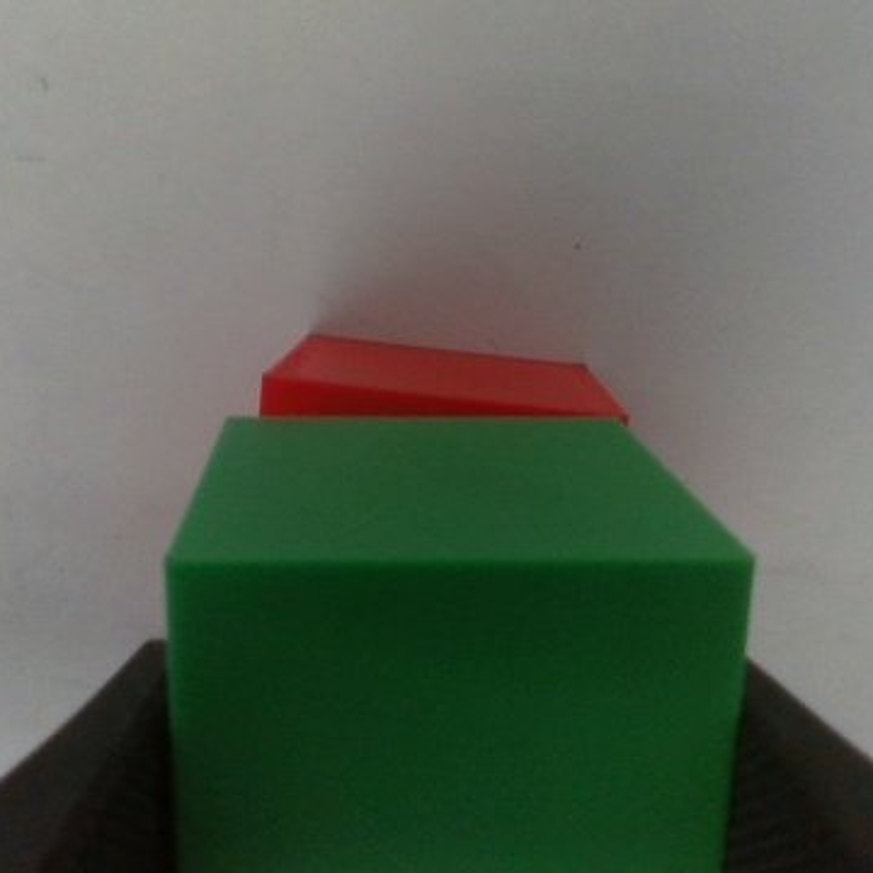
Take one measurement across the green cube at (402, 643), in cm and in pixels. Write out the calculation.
True size ~ 5.2 cm
Endpoints: (168, 643), (745, 643)
Apparent size = 745 - 168 = 577 px
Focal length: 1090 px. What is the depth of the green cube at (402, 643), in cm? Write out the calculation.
Depth = focal length * true size / apparent size = 1090 * 5.2 / 577 = 9.8 cm
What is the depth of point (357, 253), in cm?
18.9
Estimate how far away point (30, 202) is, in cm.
19.2
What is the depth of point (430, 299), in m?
0.190
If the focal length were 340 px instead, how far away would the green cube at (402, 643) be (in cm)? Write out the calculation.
Depth = focal length * true size / apparent size = 340 * 5.2 / 577 = 3.1 cm
